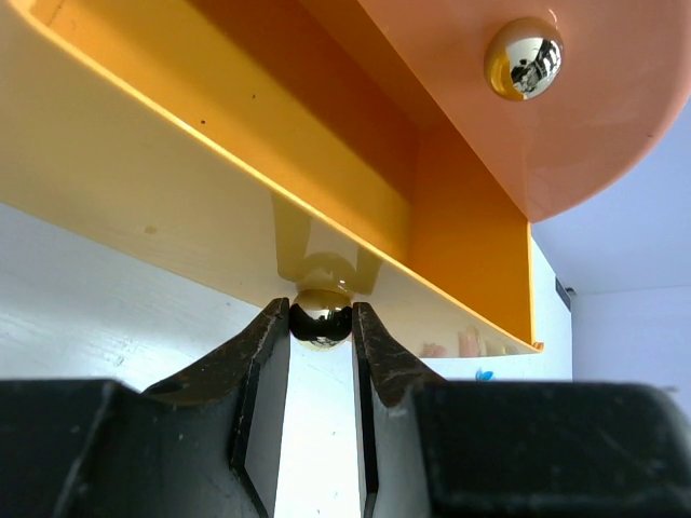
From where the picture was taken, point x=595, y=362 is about 0.89 m away.
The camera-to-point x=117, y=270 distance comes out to 0.23 m.
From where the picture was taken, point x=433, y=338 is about 0.19 m away.
